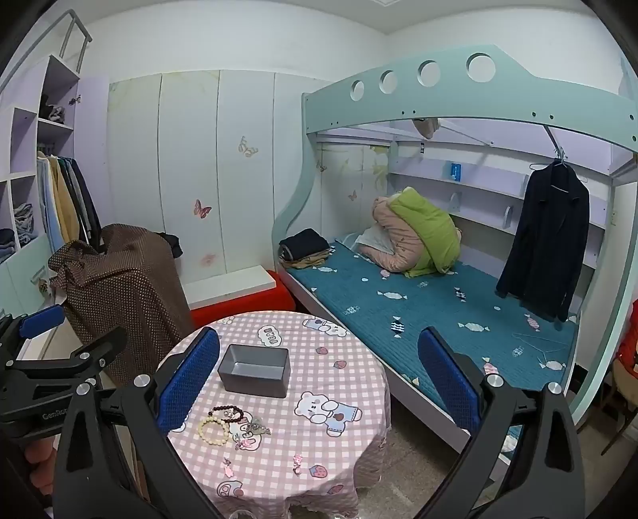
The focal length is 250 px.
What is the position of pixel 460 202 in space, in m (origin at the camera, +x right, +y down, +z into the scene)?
(1.077, -0.438, 1.615)

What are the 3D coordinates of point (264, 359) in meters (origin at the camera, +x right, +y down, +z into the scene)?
(-0.127, 0.237, 0.542)

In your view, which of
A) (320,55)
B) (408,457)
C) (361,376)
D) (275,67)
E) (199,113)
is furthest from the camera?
(320,55)

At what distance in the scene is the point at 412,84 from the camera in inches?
30.46

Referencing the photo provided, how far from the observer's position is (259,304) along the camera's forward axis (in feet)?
5.014

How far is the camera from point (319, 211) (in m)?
1.939

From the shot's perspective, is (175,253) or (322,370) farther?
(175,253)

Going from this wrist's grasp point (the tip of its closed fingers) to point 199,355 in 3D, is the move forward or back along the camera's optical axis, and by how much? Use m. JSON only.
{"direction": "back", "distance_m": 0.036}

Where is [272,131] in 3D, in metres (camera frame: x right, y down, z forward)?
(-0.321, -0.891, 1.533)

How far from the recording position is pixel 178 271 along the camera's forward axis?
1.515 m

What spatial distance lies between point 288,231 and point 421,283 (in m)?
1.031

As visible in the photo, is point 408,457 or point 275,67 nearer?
point 408,457

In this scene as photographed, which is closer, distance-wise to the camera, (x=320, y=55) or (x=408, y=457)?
(x=408, y=457)

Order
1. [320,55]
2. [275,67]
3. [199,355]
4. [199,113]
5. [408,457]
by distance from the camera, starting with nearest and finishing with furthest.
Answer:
[199,355], [408,457], [199,113], [275,67], [320,55]

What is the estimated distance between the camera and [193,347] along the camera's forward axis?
9.2cm

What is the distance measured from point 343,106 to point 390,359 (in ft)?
4.274

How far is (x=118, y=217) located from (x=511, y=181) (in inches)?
102.02

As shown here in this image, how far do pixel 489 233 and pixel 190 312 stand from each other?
2.060m

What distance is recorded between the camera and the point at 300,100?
1.537 meters

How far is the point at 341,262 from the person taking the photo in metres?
1.770

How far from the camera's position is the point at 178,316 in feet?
3.235

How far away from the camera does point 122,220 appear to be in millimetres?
1200

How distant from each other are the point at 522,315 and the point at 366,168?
167.7 centimetres

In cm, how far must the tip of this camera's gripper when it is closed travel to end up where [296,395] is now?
43.1

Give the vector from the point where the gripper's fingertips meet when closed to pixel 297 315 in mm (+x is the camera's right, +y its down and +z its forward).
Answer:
(-66, 134, 620)

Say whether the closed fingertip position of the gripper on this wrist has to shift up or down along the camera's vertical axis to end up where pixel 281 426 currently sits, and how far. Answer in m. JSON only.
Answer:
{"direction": "down", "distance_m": 0.289}

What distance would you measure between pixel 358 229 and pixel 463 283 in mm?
1068
